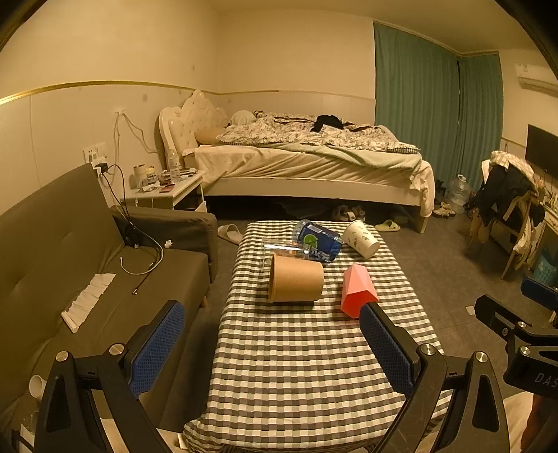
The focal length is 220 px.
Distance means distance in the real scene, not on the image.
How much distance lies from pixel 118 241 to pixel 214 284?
55.7 centimetres

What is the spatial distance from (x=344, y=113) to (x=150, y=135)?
2.377 metres

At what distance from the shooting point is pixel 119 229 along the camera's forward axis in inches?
34.30

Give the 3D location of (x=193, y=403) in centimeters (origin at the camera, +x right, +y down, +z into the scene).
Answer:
(-30.2, 62.7, 55.5)

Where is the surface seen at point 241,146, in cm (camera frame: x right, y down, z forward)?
(-27.0, -59.5, 154.6)

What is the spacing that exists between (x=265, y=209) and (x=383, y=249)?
1433mm

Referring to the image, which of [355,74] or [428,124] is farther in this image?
[428,124]

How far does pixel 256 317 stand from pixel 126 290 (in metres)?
0.594

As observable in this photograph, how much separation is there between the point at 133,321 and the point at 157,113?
145.5 cm

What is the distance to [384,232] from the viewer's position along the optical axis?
5.386ft

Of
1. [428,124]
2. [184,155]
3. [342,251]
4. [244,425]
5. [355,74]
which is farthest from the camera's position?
[428,124]

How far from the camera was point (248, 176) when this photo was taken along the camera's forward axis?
1.536 metres

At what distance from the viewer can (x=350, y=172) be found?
58.27 inches

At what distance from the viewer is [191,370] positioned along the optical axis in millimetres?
677

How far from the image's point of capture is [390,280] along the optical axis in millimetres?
443

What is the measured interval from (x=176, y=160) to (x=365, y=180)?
54.78 inches

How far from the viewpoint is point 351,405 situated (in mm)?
216

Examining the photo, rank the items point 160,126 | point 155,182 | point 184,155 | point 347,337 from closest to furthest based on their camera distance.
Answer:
1. point 347,337
2. point 155,182
3. point 160,126
4. point 184,155

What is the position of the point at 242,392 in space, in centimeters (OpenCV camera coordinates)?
(-4.9, 22.7, 23.9)

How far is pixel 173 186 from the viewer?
3.689 ft

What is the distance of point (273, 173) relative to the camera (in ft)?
4.986

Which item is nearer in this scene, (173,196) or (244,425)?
(244,425)

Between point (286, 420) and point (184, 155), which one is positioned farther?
point (184, 155)
